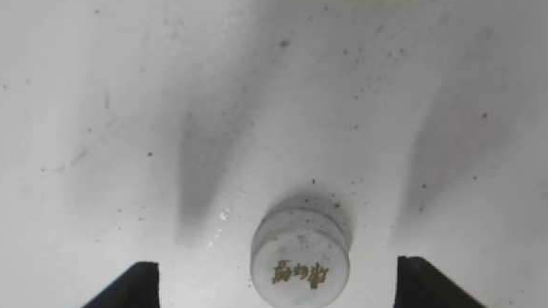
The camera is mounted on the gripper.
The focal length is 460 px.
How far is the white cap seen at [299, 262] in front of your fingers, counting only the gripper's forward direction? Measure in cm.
That'd be 1.0 centimetres.
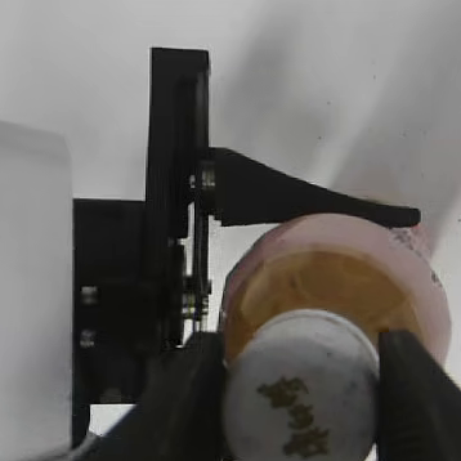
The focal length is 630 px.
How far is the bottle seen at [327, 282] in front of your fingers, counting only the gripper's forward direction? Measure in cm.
That'd be 1.1 centimetres.
